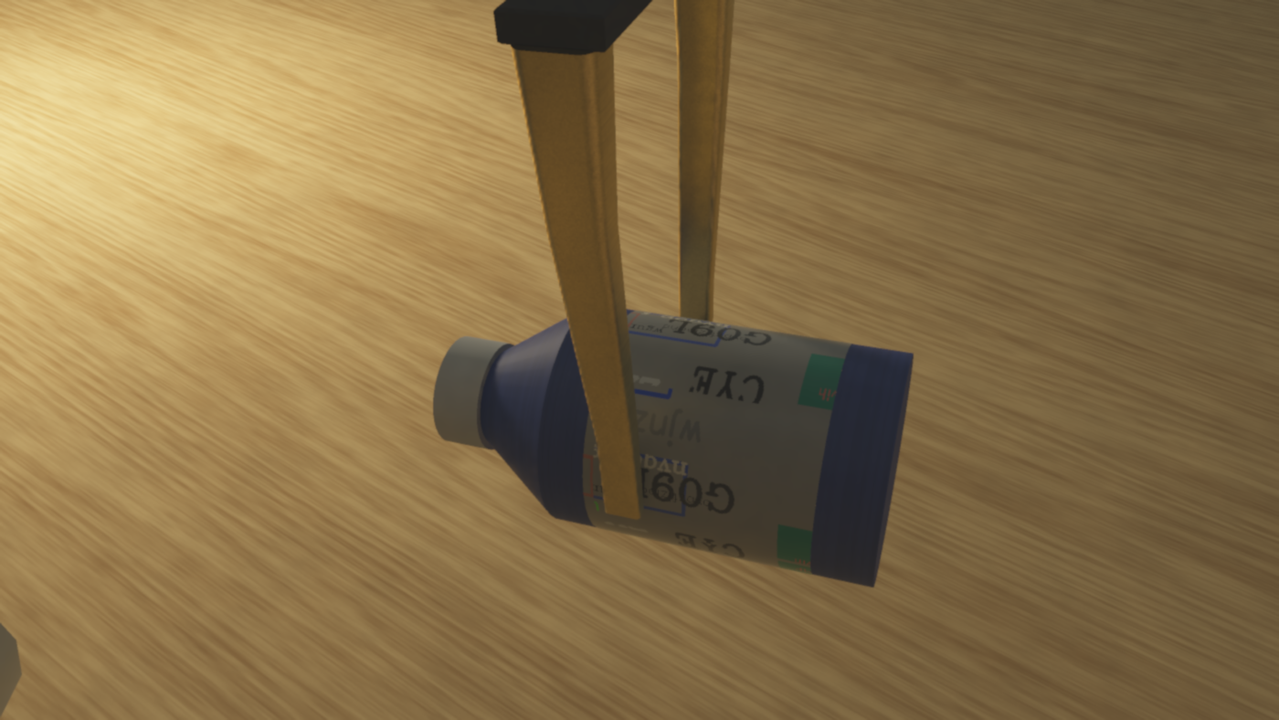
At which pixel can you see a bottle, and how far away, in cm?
(708,436), 24.1 cm

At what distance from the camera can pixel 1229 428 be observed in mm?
803

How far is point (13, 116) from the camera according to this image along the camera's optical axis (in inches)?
46.14

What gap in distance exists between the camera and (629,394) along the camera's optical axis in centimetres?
22.2

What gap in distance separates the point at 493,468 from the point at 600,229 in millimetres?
571

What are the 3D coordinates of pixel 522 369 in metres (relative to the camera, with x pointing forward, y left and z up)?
(0.265, 0.030, -0.002)

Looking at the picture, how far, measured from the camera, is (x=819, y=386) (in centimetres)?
24.0

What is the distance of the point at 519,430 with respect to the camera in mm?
261

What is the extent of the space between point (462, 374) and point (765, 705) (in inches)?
15.29

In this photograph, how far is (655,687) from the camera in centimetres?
59.8

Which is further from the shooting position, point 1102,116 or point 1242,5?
point 1242,5

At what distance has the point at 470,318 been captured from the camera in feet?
2.91

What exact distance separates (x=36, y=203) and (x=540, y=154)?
102.5cm

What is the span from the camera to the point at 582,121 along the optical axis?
171mm

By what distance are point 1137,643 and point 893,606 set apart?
14.8cm

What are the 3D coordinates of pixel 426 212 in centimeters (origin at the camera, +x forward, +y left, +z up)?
(102.9, 21.2, 14.7)

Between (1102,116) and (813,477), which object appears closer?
(813,477)

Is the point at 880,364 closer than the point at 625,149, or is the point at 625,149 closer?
the point at 880,364
